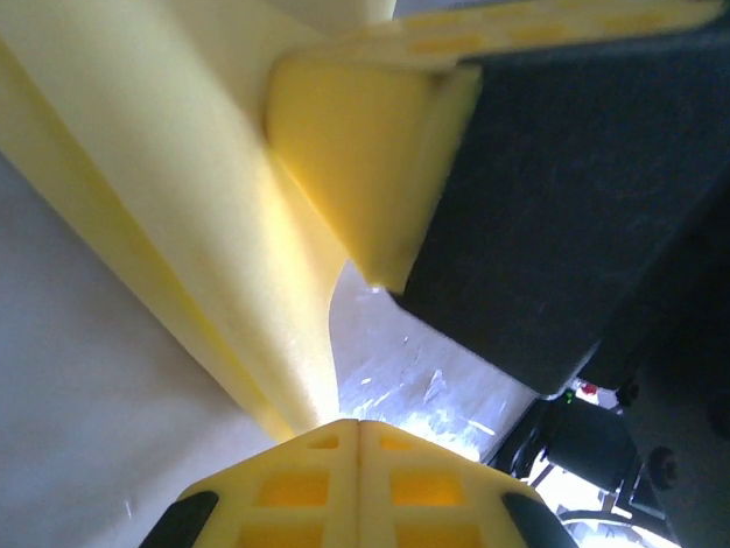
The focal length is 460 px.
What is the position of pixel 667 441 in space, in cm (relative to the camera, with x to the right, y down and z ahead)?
(4.9, 2.7, 7.4)

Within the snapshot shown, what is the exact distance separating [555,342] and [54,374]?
75 mm

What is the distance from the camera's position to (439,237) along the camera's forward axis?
63 mm

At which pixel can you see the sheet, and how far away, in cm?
(189, 191), 7.3 cm

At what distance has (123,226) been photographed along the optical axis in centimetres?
6.7

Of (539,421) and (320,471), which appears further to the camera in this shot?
(539,421)

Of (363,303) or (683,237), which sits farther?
(363,303)

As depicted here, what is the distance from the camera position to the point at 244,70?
74 millimetres

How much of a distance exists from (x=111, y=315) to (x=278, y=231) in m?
0.03

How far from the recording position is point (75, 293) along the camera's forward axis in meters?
0.07

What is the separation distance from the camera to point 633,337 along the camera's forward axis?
0.246 ft

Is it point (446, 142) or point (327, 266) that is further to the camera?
point (327, 266)

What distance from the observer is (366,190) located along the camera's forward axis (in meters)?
0.07

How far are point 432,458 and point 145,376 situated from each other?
5.1 cm

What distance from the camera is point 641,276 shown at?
62 mm

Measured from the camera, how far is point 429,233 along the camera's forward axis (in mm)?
63

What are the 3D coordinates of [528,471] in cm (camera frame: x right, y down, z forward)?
(12.9, 15.5, 35.9)

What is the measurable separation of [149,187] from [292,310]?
43 millimetres
